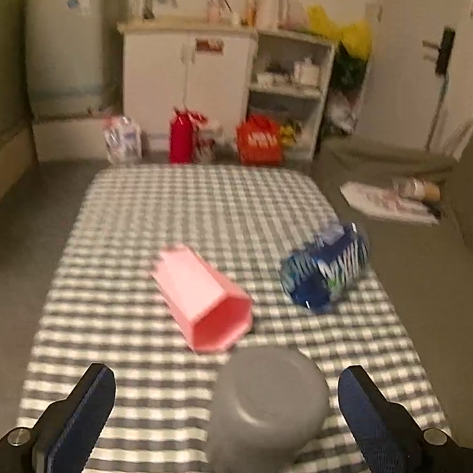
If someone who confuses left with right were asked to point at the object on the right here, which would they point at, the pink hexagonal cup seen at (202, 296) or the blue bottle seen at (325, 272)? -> the pink hexagonal cup
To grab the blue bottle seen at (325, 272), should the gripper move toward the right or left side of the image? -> right
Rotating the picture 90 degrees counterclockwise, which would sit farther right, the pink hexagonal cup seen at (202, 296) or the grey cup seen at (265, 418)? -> the grey cup
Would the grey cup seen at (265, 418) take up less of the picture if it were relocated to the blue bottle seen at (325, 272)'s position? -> yes
